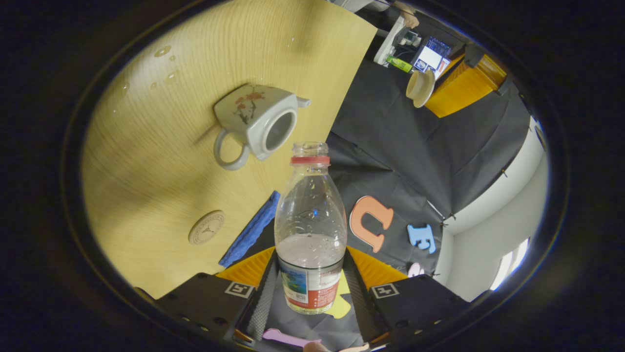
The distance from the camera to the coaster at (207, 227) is 314 mm.
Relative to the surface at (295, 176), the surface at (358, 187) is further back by 806 mm.
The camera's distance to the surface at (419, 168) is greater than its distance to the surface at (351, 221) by 230 mm.
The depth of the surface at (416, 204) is 1093 mm.
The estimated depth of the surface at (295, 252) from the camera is 102 mm.
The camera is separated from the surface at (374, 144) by 1055 mm.
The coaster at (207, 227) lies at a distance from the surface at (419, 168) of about 1328 mm.
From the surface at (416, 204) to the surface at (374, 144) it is 669 mm.
